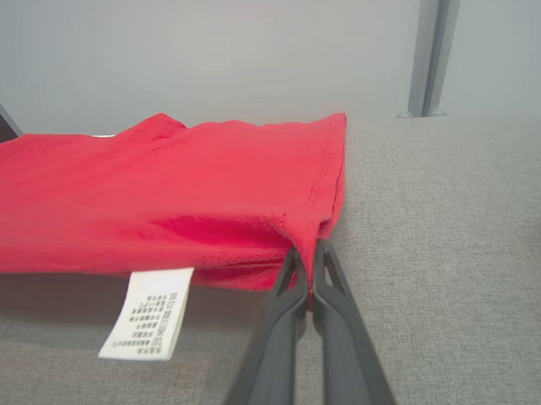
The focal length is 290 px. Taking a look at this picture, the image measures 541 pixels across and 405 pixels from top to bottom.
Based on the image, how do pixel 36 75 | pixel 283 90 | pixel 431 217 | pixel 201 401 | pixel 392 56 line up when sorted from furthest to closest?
pixel 36 75 > pixel 283 90 > pixel 392 56 > pixel 431 217 > pixel 201 401

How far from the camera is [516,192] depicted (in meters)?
0.208

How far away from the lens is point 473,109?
57.4cm

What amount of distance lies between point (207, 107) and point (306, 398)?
65.2 centimetres

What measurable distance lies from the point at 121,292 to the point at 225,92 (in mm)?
542

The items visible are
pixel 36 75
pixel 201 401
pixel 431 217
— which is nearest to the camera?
pixel 201 401

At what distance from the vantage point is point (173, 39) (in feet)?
1.994

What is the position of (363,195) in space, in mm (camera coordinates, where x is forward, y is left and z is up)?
(232, -75, 6)

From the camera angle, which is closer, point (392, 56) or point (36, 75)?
point (392, 56)

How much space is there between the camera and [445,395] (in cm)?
11.8

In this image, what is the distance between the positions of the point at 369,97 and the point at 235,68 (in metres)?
0.275

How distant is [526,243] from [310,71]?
51.7 centimetres

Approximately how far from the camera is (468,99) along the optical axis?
22.21 inches

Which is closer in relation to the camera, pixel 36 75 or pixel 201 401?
pixel 201 401

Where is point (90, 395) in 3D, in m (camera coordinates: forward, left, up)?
(0.151, 0.091, -0.098)

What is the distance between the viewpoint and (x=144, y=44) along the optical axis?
2.051 ft

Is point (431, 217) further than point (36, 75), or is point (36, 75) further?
point (36, 75)

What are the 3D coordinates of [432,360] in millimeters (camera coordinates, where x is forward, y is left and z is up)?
(130, -79, -78)

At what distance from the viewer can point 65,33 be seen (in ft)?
2.103

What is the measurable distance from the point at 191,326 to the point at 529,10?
67.9 cm

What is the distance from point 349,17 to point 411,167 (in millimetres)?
397

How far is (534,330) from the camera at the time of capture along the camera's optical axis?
13.0 centimetres

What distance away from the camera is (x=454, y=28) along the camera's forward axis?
497mm
